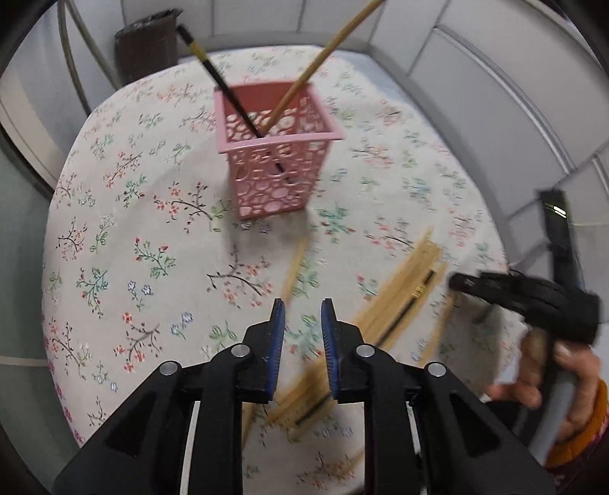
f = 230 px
Input: Tell me how far into the scene the point at (268, 163) sits, measured from the camera. [cm] Return JSON.
Output: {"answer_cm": 14.5}
Input: how far away is the point at (373, 211) from the camera in this shot
[cm] Return JSON.
Output: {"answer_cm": 23.9}
Input: Compare the point at (383, 222) with the point at (466, 115): which one is closer to the camera? Return JSON.
Output: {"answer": "point at (383, 222)"}
Input: For the point at (445, 291) and the point at (302, 436), how much farther from the camera is the first? [cm] Return JSON.
Output: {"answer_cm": 6.9}
Input: What is the direct line distance between the point at (373, 211) and the point at (217, 370)? [cm] Return JSON.
Output: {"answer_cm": 21.8}
Input: how far away is the point at (217, 370) from the camera in this shot
[cm] Return JSON.
Output: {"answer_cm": 6.1}
